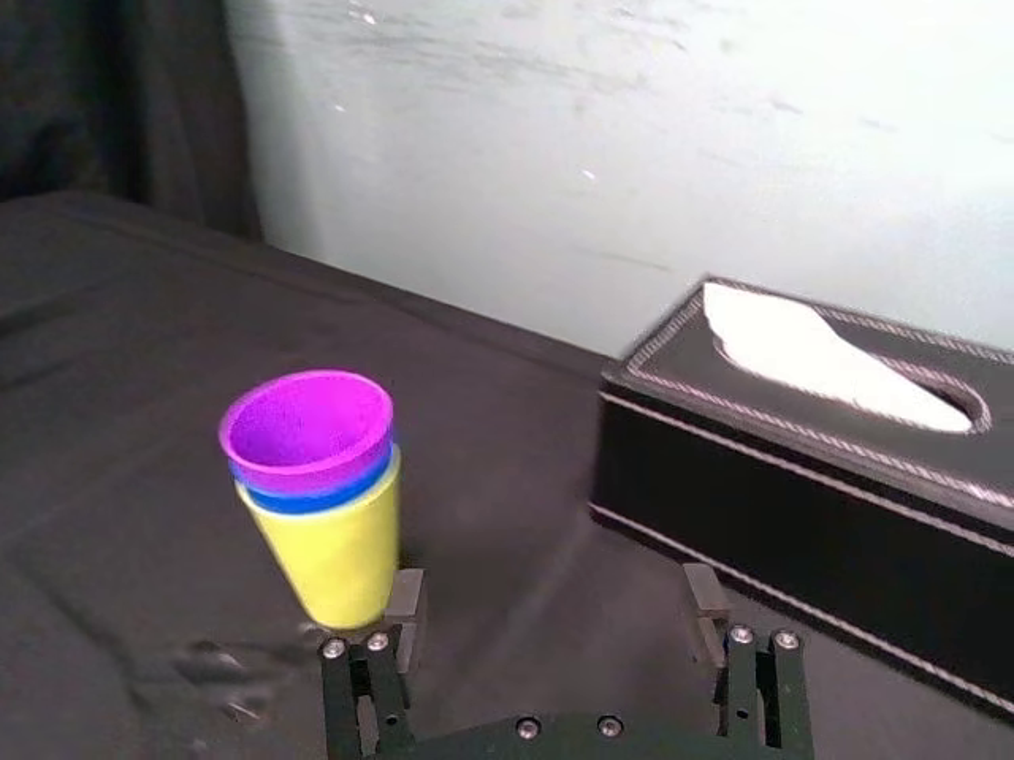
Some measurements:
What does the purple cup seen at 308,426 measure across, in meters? 0.064
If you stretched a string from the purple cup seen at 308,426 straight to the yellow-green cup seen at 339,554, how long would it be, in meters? 0.058
